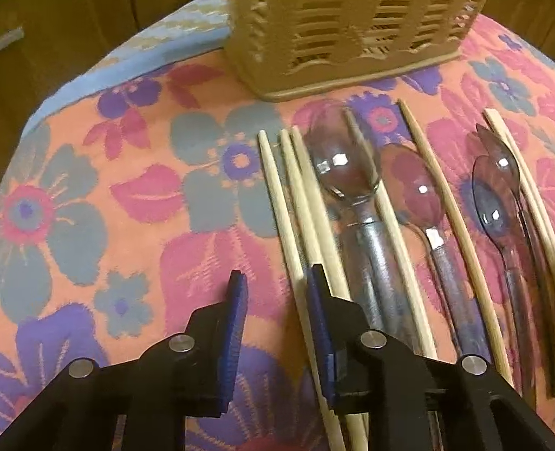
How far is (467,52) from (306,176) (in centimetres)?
20.2

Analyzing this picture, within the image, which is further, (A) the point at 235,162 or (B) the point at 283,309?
(A) the point at 235,162

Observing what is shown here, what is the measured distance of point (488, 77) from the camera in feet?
0.693

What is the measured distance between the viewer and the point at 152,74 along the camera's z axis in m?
0.181

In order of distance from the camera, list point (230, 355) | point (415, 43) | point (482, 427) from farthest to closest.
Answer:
1. point (415, 43)
2. point (230, 355)
3. point (482, 427)

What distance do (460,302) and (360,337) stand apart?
84 millimetres

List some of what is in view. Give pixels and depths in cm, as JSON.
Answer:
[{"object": "floral cloth", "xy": [60, 219], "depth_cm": 13.8}]

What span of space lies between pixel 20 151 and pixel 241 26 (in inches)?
5.89

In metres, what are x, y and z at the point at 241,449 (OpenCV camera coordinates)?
(-0.014, 0.087, 0.108)

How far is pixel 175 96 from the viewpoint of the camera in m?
0.174

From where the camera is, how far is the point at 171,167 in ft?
0.509

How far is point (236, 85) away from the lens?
0.593 ft

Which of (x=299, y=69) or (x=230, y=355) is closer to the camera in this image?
(x=230, y=355)

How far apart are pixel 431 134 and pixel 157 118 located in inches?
6.23

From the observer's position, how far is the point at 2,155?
296mm

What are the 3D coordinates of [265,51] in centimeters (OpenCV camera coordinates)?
(-0.6, -8.7, 15.1)

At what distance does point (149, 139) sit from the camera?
0.161 m

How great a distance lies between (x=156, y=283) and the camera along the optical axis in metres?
0.132
